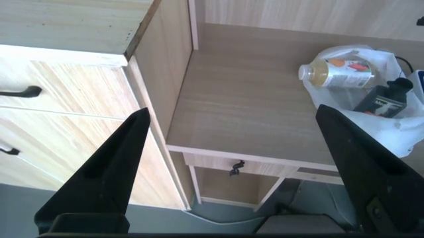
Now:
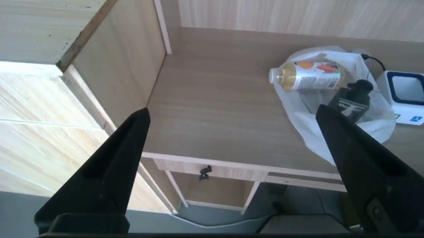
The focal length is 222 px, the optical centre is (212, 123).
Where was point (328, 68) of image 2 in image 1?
[360, 67]
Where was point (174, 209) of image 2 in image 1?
[188, 206]
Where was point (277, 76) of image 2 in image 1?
[309, 73]
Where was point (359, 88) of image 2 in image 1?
[398, 86]
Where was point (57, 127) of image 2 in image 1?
[100, 120]
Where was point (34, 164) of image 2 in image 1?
[59, 157]
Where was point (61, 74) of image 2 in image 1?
[125, 64]
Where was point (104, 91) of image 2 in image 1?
[152, 84]
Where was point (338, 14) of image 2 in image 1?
[365, 13]
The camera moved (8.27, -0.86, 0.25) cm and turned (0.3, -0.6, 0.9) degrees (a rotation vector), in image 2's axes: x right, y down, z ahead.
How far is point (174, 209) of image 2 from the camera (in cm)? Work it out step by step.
In image 1: (188, 206)
Lens distortion: small
Without the rotation = (188, 206) rotated by (-0.3, 0.6, -0.9) degrees = (192, 208)
Shift in x = 192 - 174 = 18 px
Pixels from centre = 192 - 212 = -20 px
Depth = (focal length · move right - pixels from centre · move ahead) / shift = (222 · 8.27 - (-20) · 0.25) / 18 = (1835.94 - (-5)) / 18 = 1840.94 / 18 = 102.3 cm
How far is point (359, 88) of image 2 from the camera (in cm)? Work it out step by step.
In image 1: (398, 86)
Lens distortion: small
Without the rotation = (398, 86) rotated by (-0.3, 0.6, -0.9) degrees = (401, 84)
Shift in x = 401 - 359 = 42 px
Pixels from centre = 401 - 212 = 189 px
Depth = (focal length · move right - pixels from centre · move ahead) / shift = (222 · 8.27 - 189 · 0.25) / 42 = (1835.94 - 47.25) / 42 = 1788.69 / 42 = 42.6 cm
